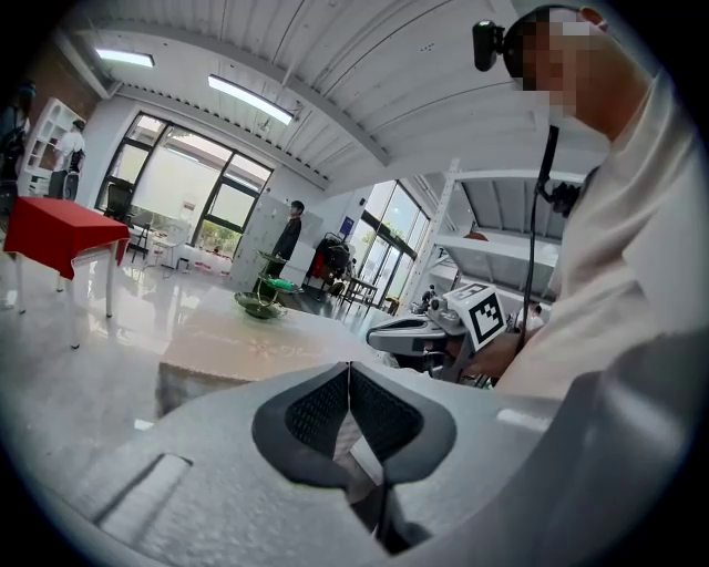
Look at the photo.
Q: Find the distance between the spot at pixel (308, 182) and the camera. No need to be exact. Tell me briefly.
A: Estimated at 338 centimetres.
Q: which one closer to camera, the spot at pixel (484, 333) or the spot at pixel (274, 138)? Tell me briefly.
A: The spot at pixel (484, 333) sits closer.
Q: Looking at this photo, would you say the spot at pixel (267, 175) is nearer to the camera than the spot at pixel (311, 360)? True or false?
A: false
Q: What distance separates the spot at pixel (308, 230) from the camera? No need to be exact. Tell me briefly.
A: About 338 centimetres from the camera.
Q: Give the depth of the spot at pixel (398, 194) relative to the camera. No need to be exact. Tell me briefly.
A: Looks like 527 centimetres.
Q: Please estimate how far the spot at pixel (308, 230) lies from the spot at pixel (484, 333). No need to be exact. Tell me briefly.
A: Estimated: 355 centimetres.
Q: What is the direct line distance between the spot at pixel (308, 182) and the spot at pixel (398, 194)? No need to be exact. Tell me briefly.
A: That's roughly 329 centimetres.
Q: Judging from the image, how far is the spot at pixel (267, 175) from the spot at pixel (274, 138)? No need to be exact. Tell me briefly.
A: About 83 centimetres.
